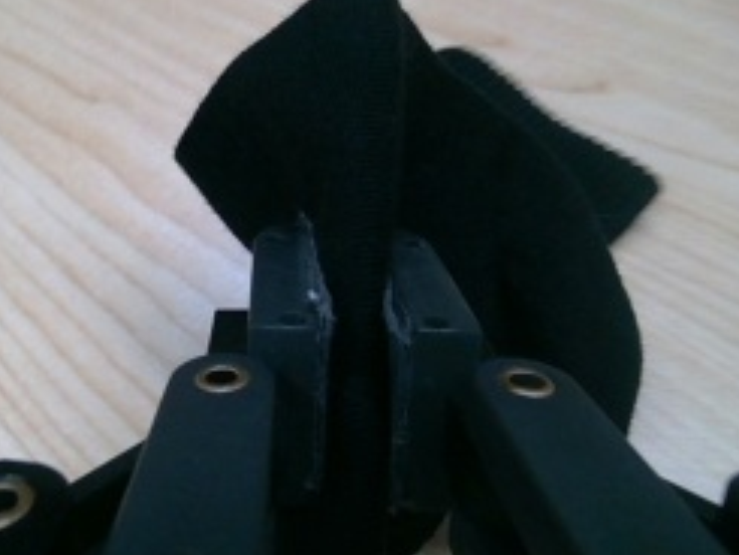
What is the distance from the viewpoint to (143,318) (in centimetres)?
15.2

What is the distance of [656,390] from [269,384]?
0.109 meters

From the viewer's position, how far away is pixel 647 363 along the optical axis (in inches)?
6.11

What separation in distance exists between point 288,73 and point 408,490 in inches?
2.66

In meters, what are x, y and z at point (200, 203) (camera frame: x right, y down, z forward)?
(-0.045, -0.020, 0.171)

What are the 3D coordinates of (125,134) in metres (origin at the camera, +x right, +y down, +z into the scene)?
(-0.071, -0.042, 0.182)

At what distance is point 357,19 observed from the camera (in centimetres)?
9.6

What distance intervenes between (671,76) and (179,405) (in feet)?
0.624

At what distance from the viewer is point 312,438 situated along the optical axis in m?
0.082

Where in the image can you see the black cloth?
(399, 179)

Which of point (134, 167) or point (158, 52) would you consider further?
point (158, 52)

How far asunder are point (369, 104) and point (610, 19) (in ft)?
0.511

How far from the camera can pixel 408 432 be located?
0.081 m

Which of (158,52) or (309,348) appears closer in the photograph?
(309,348)

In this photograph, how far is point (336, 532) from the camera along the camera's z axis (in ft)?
0.293

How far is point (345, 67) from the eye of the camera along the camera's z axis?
9.7 centimetres

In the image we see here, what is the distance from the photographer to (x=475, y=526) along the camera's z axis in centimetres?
7.4

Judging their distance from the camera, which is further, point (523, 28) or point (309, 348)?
point (523, 28)
